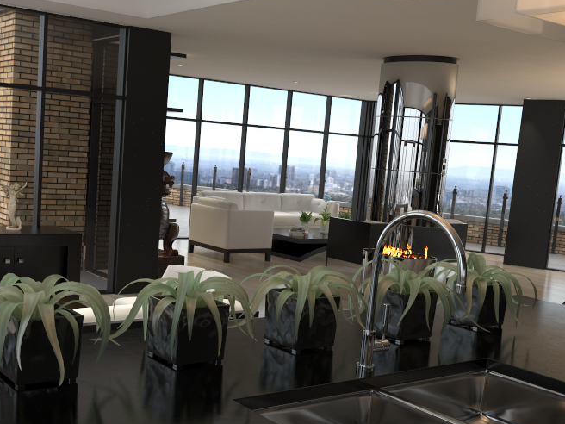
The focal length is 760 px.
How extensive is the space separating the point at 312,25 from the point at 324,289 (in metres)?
5.28

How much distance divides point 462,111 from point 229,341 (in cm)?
1330

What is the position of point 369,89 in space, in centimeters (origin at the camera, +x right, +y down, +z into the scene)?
(144, -203, 1297)

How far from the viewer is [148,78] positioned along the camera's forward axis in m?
7.80

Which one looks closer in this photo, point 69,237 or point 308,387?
point 308,387

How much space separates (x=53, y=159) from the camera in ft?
24.1

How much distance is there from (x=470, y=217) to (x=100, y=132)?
29.3 feet

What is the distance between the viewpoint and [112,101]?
302 inches

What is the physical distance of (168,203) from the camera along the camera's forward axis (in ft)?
42.1

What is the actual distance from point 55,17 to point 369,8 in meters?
3.08

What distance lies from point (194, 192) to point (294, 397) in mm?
11527

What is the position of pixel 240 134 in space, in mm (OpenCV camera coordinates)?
(-752, -1385, 13651)

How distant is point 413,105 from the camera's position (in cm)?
851

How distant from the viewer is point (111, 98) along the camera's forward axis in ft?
25.1

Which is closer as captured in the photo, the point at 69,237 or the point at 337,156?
the point at 69,237

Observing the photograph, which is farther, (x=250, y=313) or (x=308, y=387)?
(x=250, y=313)

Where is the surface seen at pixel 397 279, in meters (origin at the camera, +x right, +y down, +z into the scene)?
(0.35, 0.21, 2.37)

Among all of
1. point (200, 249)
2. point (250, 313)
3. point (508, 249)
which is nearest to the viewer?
point (250, 313)

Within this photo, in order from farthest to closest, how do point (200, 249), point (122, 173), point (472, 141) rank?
point (472, 141) → point (200, 249) → point (122, 173)

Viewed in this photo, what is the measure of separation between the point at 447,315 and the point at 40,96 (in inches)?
229

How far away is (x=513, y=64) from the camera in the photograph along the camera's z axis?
872cm

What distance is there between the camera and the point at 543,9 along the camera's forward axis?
2.28m

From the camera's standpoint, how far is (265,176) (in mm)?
14114
